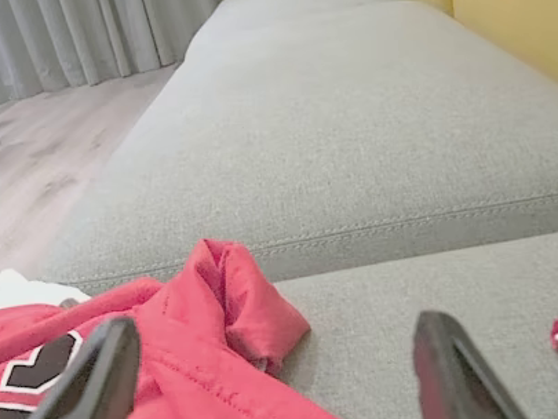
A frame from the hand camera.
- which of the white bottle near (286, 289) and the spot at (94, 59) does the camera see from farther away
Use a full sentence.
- I can't tell, because I don't see any white bottle.
- For this image, determine the depth of the grey sofa seat near (350, 131). No need to be exact. Use a full sentence.
- The grey sofa seat near (350, 131) appears at a camera distance of 66 centimetres.
